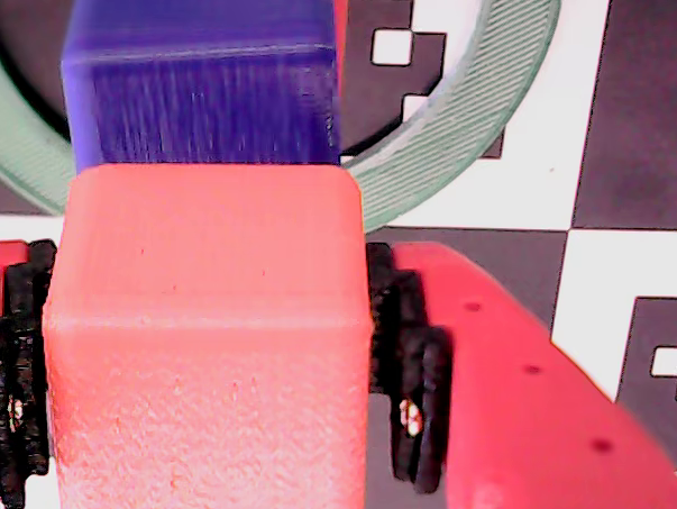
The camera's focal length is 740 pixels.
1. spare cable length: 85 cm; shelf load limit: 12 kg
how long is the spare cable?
85 cm
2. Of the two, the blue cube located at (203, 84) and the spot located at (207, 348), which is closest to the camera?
the spot located at (207, 348)
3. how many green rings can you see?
just one
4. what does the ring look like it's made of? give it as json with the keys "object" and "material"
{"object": "ring", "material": "plastic"}
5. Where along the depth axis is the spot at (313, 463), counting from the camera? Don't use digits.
ten centimetres
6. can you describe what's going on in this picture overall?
a gripper with red fingers and black pads is holding a pinkish-red block. just beyond it is a blue block, with a green ring around that area. underneath is a surface with a black and white checkered marker pattern.
